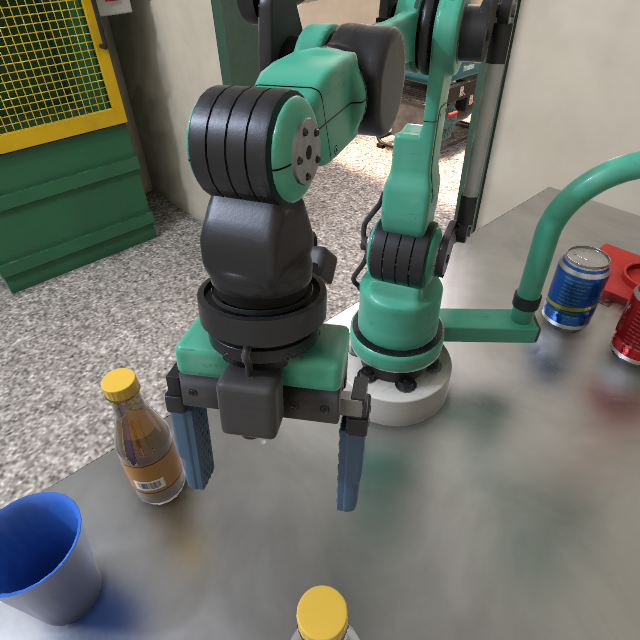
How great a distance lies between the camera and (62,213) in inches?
91.10

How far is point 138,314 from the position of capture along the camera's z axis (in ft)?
7.184

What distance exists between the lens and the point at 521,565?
0.465 m

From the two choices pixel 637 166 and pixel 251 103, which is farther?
pixel 637 166

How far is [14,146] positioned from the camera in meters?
2.036

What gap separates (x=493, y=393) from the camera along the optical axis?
0.630 metres

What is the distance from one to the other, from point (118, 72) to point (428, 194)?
113.12 inches

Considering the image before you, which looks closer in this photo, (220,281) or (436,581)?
(220,281)

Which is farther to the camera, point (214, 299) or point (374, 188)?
point (374, 188)

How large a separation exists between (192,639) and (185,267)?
2.195m

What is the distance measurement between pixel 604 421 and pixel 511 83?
887 millimetres

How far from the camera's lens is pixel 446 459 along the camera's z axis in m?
0.556

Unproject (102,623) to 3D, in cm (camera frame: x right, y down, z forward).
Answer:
(-19.4, 27.1, 43.6)

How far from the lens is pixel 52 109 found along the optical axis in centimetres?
251.4

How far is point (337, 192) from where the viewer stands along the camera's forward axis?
10.127 feet

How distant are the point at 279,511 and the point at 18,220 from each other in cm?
223.5

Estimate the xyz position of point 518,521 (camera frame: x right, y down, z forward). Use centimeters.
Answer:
(20.2, 20.5, 49.8)

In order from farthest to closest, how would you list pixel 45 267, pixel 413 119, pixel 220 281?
1. pixel 413 119
2. pixel 45 267
3. pixel 220 281

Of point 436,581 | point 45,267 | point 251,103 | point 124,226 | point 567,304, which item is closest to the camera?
point 251,103

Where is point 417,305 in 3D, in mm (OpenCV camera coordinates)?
(102, -15, 510)

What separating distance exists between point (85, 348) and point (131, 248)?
78.7 centimetres

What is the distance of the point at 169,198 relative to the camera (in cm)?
304.1

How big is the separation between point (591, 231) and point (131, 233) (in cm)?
227.2
